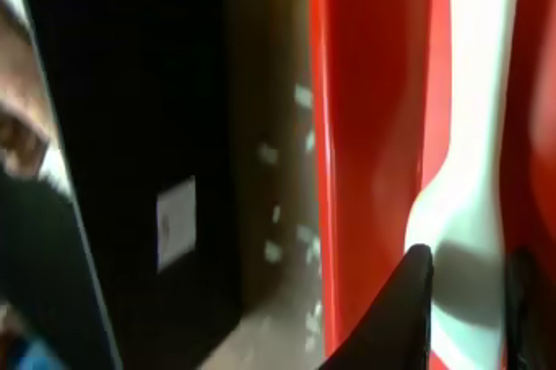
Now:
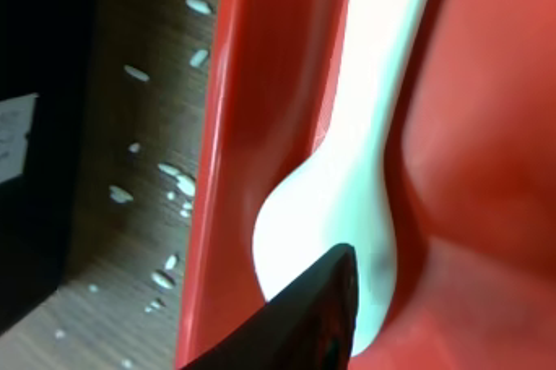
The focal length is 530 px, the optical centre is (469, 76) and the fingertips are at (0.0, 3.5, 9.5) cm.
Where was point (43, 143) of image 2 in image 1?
[208, 216]
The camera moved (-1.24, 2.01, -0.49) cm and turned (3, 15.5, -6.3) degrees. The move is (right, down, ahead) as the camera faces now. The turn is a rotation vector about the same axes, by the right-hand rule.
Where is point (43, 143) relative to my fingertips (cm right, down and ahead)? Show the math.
Match in image 1: (208, 216)
Lens distortion: small
With the camera's turn undone = (208, 216) rotated by (-3, -15.5, 6.3) degrees = (-30, 234)
Shift in y = 234 - 143 = 91 px
Pixels from centre = 234 - 76 = 158 px
Depth = (focal length * move down - pixels from centre * move ahead) / shift = (530 * 2.01 - 158 * (-0.49)) / 91 = (1065.3 - (-77.42)) / 91 = 1142.72 / 91 = 12.6 cm
Right of the camera ≈ -10.3 cm
Down from the camera ≈ 1.6 cm
Offset = (right, down, depth) - fingertips = (-10.3, 1.6, 12.6) - (0.0, 3.5, 9.5) = (-10.3, -1.9, 3.1) cm
Between the fingers? no
